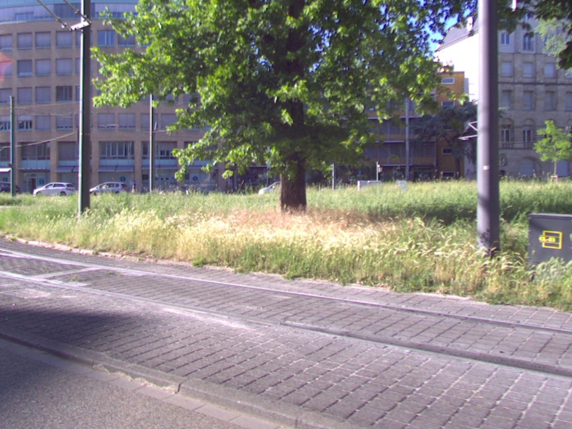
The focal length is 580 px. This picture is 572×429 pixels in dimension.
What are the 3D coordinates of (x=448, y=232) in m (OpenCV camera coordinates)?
(2.54, 0.26, 9.37)

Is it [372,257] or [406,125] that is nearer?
[372,257]

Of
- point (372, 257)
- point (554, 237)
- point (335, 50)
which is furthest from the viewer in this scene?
point (335, 50)

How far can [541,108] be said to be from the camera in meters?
74.7

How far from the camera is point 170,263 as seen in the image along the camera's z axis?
979 centimetres

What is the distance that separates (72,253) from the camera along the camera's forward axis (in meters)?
11.5

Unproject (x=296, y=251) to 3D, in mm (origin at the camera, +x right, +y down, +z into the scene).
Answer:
(158, 558, 9210)

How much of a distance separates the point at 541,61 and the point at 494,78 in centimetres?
7421

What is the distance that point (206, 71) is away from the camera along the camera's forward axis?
11.4m

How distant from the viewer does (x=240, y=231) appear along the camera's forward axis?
37.5 ft

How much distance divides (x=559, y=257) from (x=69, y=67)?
74136mm

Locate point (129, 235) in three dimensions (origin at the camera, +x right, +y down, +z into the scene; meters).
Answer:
(-3.18, 0.42, 11.59)

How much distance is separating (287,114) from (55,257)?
515 centimetres

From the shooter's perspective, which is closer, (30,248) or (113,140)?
(30,248)

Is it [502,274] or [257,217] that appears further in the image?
[257,217]

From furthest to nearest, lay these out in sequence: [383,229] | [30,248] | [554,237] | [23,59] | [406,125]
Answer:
[23,59] → [406,125] → [30,248] → [383,229] → [554,237]

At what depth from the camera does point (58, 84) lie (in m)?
71.8

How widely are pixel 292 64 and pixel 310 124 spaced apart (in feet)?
4.46

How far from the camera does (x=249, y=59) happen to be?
12.4 metres

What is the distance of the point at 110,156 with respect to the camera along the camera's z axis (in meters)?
73.4

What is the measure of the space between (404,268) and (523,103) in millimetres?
73611

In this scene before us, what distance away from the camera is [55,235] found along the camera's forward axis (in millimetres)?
13027

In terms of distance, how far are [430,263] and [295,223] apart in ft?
11.2
